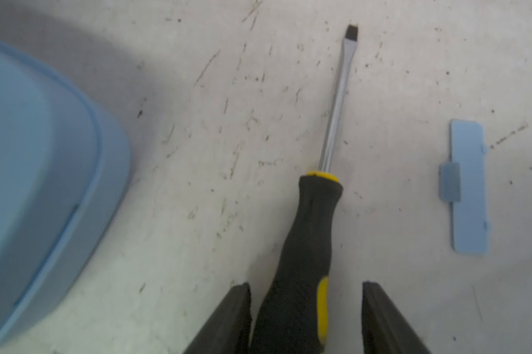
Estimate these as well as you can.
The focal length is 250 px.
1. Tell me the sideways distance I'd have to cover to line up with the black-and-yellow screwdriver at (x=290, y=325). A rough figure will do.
4 mm left
